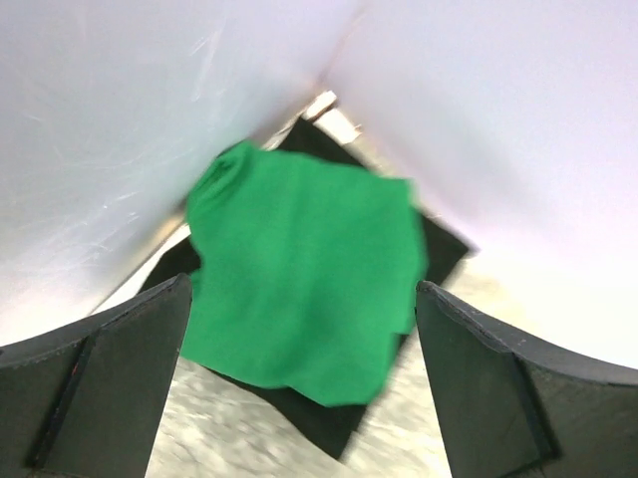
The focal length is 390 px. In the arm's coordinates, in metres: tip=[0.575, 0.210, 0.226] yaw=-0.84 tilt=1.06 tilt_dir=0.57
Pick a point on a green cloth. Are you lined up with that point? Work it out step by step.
Green cloth: at (309, 244)
Going straight down, the gripper lands at: (254, 295)
Gap right in the picture: about 0.044 m
Gap up in the picture: about 0.043 m
Picture right, in the arm's axes = (cos(yaw), sin(yaw)) = (cos(-0.84), sin(-0.84)) = (0.667, -0.745)
Picture up, in the arm's axes = (-sin(yaw), cos(yaw)) = (0.745, 0.667)
Move = gap right * picture right + gap up * picture up = 0.044 * (0.667, -0.745) + 0.043 * (0.745, 0.667) = (0.061, -0.004) m
New position = tip + move = (0.575, 0.210) + (0.061, -0.004) = (0.636, 0.206) m
Length of the move = sqrt(0.061^2 + (-0.004)^2) = 0.061 m
Lined up (within 0.02 m)? 0.061 >= 0.02, so no
